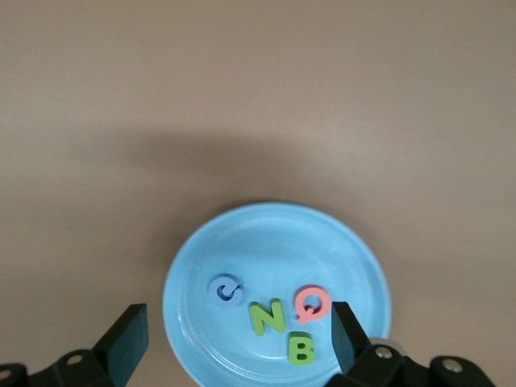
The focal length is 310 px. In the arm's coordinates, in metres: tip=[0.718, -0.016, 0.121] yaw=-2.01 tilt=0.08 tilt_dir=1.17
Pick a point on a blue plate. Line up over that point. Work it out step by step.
Blue plate: pixel (276, 247)
Where the gripper would land: (257, 247)
Error right in the image ≈ 0.018 m
Error up in the image ≈ 0.000 m
Image right, in the arm's axes = (cos(yaw), sin(yaw)) = (cos(-2.01), sin(-2.01)) = (-0.425, -0.905)
Image up, in the arm's axes = (-sin(yaw), cos(yaw)) = (0.905, -0.425)
Move = error right * image right + error up * image up = 0.018 * (-0.425, -0.905) + 0.000 * (0.905, -0.425) = (-0.008, -0.016) m
Target = tip + move = (0.718, -0.016) + (-0.008, -0.016) = (0.710, -0.032) m
Length of the move = sqrt((-0.008)^2 + (-0.016)^2) = 0.018 m
Lined up before moving (within 0.02 m)? 0.018 < 0.02, so yes
